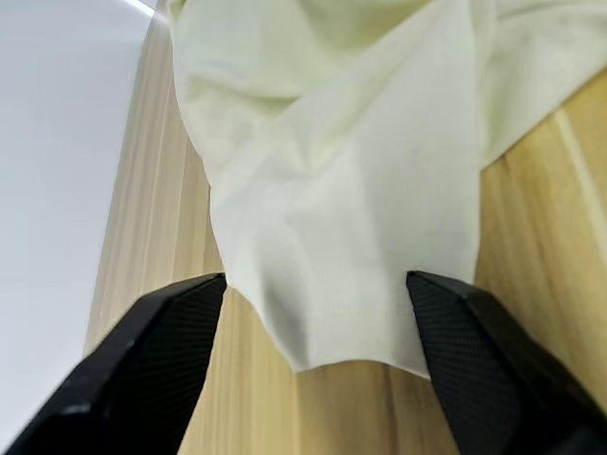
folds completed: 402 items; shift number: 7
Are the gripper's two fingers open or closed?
The gripper's fingers are open.

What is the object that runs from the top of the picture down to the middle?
A cream-coloured cloth

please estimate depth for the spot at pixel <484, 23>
9.8 cm

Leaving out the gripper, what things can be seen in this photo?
Pale cloth, wood-grain surface, plain whitish area

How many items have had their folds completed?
Folds have been completed on 402 items.

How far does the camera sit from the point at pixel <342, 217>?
12.4 cm

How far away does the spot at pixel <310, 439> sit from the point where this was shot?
12.4 cm

